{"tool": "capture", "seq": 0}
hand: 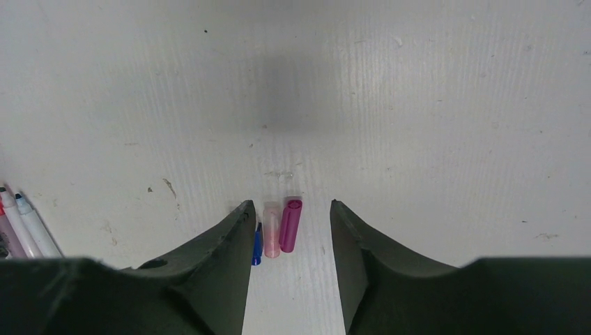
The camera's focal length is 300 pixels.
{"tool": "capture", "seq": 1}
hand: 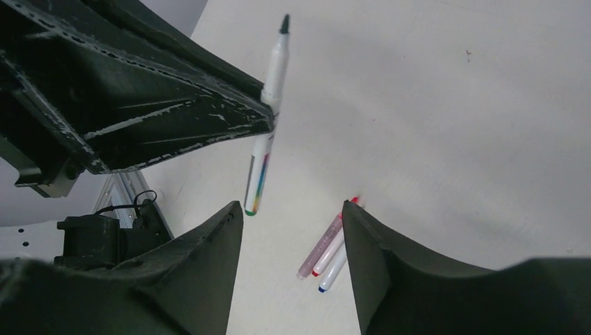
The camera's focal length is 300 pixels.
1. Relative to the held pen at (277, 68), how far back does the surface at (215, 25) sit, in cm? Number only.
40.6
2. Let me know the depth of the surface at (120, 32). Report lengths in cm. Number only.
10.7
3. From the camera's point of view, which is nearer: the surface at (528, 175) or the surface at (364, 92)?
surface at (528, 175)
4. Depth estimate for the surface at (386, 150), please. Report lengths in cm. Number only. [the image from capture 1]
29.4
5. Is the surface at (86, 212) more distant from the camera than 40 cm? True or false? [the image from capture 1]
true
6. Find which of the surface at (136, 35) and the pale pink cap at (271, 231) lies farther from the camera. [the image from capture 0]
pale pink cap at (271, 231)
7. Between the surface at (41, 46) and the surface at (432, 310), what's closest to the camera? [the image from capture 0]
surface at (432, 310)
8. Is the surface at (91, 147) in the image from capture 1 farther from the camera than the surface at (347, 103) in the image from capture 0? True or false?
false
